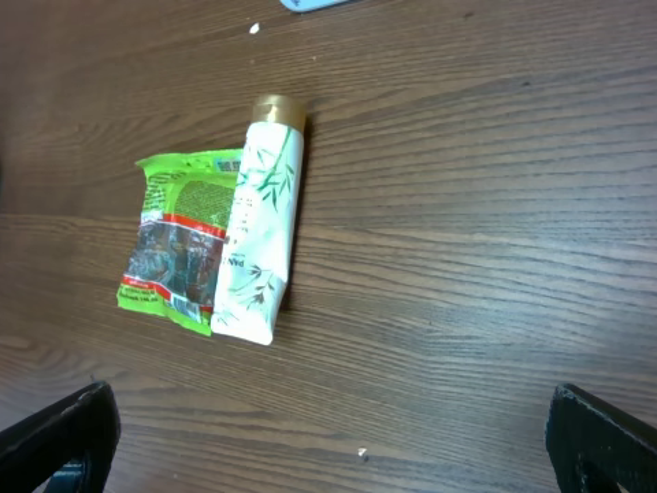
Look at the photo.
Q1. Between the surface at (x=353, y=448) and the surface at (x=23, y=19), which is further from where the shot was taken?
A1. The surface at (x=23, y=19), I'd say.

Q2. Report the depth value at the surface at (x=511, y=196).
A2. It's roughly 31.9 cm from the lens.

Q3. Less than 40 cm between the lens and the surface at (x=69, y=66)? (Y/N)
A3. N.

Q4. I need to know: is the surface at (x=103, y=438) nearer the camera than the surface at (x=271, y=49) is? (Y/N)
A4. Y.

